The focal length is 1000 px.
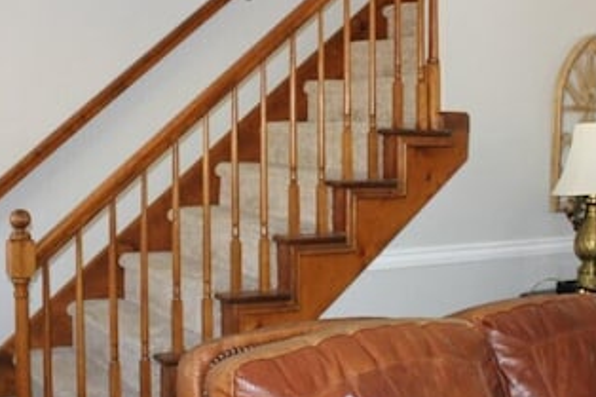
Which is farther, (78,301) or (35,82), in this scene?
(35,82)

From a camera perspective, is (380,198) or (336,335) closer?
(336,335)

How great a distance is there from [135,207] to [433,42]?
152cm

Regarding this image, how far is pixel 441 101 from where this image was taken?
12.6 ft

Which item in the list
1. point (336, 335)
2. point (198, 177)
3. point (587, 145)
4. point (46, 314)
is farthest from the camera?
point (198, 177)

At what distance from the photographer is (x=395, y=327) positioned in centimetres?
215

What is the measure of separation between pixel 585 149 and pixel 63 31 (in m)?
2.17

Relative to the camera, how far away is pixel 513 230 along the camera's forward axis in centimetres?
412

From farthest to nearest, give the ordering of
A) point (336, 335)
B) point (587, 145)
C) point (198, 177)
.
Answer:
point (198, 177) > point (587, 145) > point (336, 335)

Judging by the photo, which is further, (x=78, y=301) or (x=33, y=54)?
(x=33, y=54)

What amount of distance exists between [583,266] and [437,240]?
558mm

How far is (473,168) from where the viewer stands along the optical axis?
3971 mm

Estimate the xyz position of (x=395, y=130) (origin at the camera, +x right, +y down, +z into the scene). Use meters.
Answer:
(0.36, -0.25, 3.63)

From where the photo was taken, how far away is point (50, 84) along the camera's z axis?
164 inches

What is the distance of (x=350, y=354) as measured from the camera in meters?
2.01

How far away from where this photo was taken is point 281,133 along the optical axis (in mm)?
4409

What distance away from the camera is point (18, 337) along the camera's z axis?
307cm

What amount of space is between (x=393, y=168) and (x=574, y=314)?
1326 millimetres

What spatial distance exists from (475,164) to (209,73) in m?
1.31

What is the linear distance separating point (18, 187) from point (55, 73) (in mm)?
500

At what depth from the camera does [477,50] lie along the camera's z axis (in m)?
3.95

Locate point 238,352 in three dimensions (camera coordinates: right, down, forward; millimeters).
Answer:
(-121, 311, 2055)

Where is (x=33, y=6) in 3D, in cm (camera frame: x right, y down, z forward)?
(-110, -80, 411)
